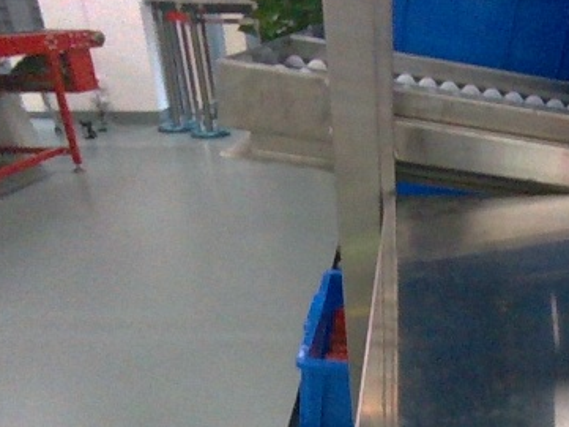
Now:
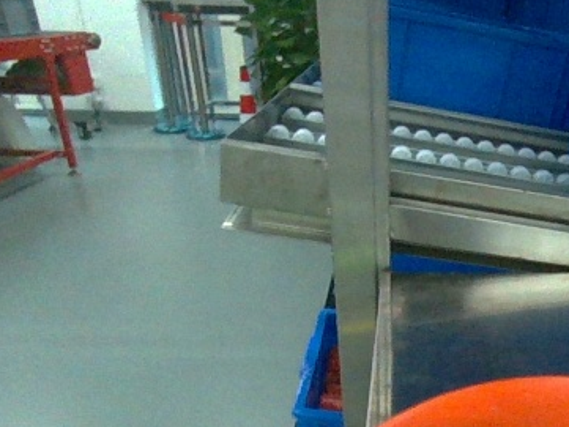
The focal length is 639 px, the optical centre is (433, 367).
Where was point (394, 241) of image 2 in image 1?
[399, 162]
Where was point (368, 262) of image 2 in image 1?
[372, 186]
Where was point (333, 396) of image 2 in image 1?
[337, 355]
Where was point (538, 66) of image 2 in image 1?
[544, 15]
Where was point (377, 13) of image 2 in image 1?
out of view
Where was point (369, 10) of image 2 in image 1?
out of view
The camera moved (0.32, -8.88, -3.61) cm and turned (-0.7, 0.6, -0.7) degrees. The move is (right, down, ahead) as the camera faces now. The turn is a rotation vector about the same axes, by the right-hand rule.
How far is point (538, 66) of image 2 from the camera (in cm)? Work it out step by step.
In image 1: (544, 15)
Lens distortion: small
Corrected for the turn = (544, 15) rotated by (0.7, -0.6, 0.7) degrees = (542, 7)
Parallax in y = 7 − 66 = -59 px
Pixels from centre = 7 − 367 = -360 px
Depth = (focal length × move down − pixels from centre × move ahead) / parallax = (639 × (-8.88) − (-360) × (-3.61)) / (-59) = (-5674.32 − 1299.6) / (-59) = -6973.92 / (-59) = 118.2 cm
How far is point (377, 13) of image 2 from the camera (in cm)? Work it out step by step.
In image 1: out of view, so can't triangulate
Estimated depth ≈ 59.3 cm
